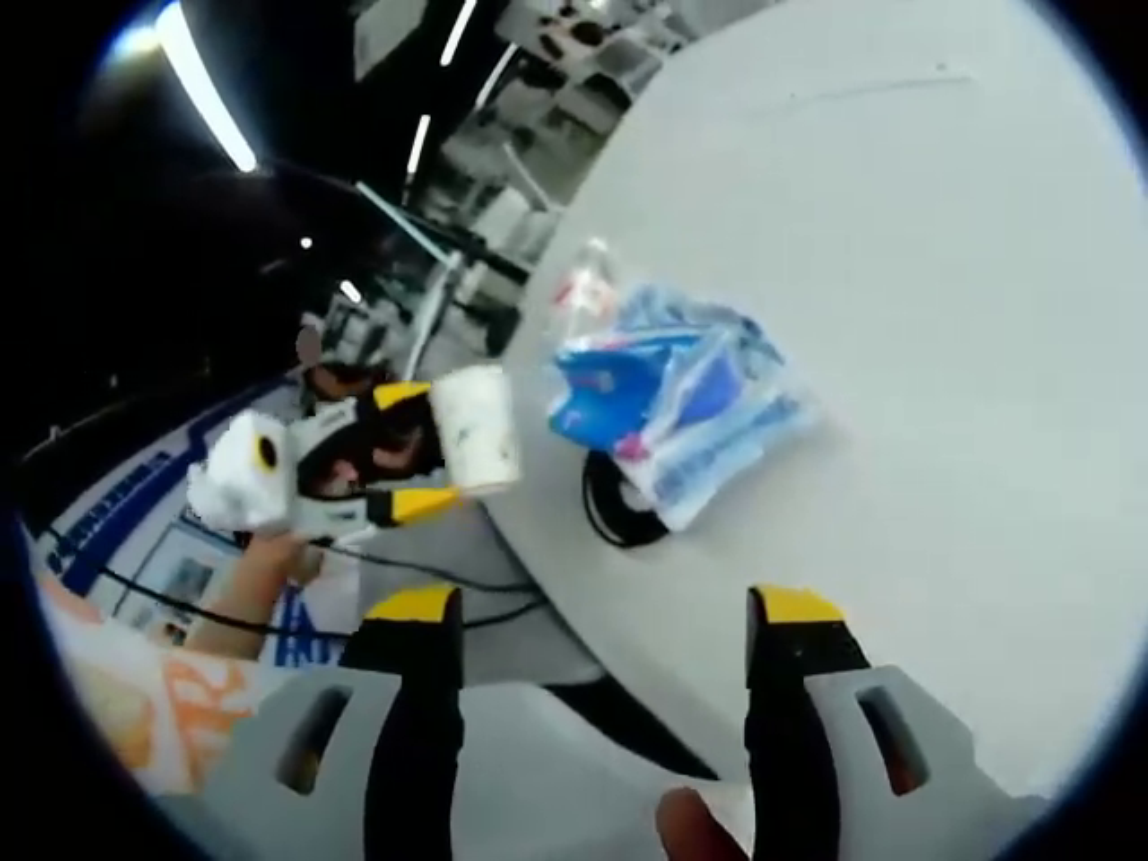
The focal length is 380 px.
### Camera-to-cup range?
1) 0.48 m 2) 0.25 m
2

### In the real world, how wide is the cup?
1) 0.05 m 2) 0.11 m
1

